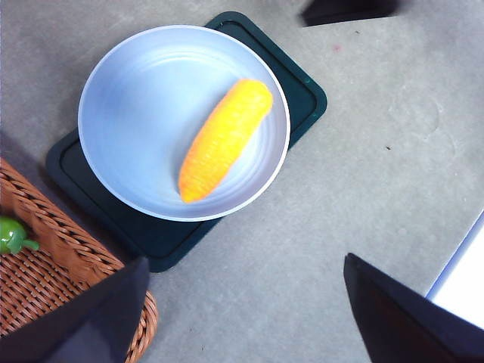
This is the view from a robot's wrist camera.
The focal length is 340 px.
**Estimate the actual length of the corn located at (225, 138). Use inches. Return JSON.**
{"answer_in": 5.4}

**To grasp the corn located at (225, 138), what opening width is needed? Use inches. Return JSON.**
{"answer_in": 1.8}

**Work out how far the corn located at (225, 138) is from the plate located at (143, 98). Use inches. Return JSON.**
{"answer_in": 4.3}

